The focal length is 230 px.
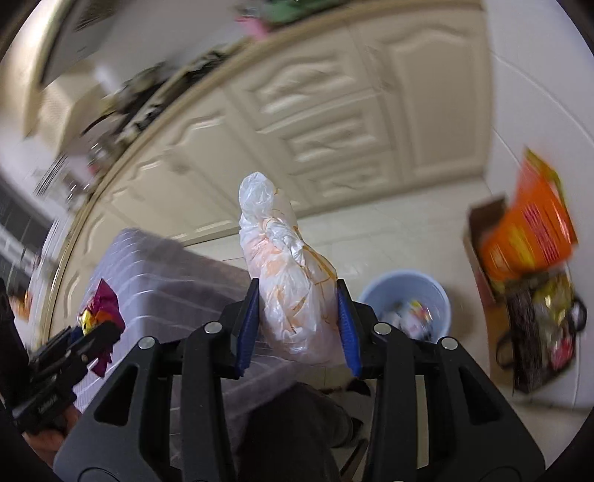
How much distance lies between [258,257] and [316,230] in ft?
3.213

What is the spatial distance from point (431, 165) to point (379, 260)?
1.435 ft

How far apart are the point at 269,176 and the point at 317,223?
34.7 centimetres

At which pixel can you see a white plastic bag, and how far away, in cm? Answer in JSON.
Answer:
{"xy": [290, 274], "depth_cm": 10.3}

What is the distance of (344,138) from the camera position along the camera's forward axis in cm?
71.9

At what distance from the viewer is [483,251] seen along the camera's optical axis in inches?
22.11

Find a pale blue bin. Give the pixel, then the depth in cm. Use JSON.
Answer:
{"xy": [405, 304], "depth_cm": 66.7}

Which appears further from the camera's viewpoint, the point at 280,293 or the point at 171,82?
the point at 171,82

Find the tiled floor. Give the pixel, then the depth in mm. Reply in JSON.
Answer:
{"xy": [371, 230], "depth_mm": 954}

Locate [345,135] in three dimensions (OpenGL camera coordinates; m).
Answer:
(0.157, 0.314, -0.705)

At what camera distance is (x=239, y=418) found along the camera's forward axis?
218 mm

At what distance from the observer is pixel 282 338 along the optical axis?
93 mm

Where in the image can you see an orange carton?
[527,237]

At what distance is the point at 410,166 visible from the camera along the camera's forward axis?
2.582ft

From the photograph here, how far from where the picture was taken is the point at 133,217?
1.240 m

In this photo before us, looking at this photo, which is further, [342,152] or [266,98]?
[342,152]

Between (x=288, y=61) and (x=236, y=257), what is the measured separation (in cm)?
101.8

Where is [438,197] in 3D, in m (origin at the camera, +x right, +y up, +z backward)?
(0.617, 0.142, -0.871)

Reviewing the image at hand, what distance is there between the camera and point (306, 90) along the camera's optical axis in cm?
57.8

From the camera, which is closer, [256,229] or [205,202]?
[256,229]

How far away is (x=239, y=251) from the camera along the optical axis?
1.254 metres
